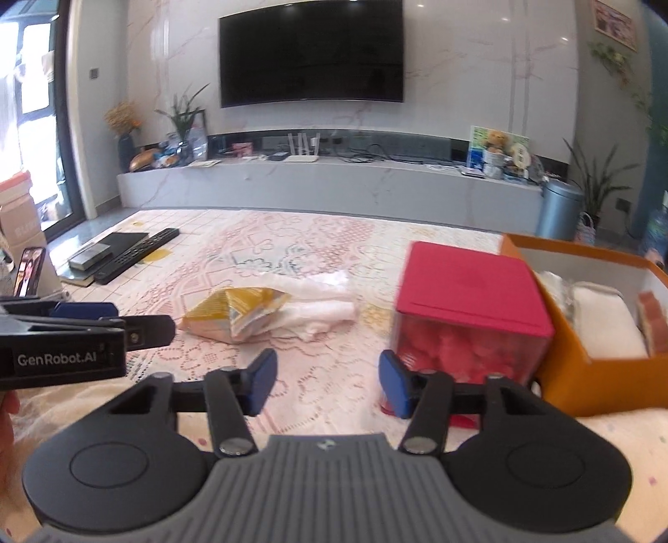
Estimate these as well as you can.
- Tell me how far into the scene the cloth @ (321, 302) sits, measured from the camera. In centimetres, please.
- I'd say 35.4 cm.
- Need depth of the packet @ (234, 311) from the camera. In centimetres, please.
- It's 30.2 cm away.
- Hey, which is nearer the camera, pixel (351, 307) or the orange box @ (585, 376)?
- The closer one is the orange box @ (585, 376).
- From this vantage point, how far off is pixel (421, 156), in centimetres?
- It's 176.9 cm away.
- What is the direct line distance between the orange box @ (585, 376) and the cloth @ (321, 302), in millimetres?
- Just about 274 mm.
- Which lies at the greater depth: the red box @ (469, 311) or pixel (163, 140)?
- It would be pixel (163, 140).
